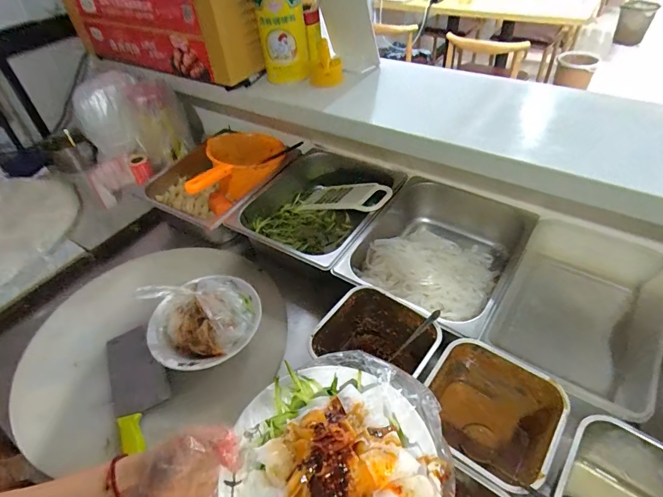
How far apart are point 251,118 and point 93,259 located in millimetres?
496

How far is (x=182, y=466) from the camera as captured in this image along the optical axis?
0.342m

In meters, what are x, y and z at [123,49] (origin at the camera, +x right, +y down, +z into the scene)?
(-0.543, -0.520, 1.043)

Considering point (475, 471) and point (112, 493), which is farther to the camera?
point (475, 471)

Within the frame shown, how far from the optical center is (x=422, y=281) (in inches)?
27.82

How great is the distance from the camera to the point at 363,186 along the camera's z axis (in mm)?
883

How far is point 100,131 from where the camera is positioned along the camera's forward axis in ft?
3.427

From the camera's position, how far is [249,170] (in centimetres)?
88.0

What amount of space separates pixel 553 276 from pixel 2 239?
1.109m

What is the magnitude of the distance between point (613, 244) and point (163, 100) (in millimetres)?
1051

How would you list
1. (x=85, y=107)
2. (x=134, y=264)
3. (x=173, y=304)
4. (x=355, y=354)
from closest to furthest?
(x=355, y=354) < (x=173, y=304) < (x=134, y=264) < (x=85, y=107)

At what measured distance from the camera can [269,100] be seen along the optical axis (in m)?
0.955

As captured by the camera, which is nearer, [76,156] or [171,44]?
[171,44]

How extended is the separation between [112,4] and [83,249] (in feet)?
2.024

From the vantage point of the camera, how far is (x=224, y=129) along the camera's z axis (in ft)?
3.550

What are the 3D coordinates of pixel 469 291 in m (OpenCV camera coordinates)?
(0.240, 0.075, 0.696)

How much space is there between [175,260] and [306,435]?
62.7cm

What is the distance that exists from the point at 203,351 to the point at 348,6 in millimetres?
751

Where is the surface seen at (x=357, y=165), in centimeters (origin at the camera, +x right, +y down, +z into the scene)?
(6.2, -20.2, 96.7)

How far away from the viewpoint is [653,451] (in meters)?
0.471

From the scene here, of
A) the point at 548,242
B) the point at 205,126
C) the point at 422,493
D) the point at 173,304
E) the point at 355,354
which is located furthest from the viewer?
the point at 205,126

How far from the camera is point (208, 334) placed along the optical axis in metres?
0.632
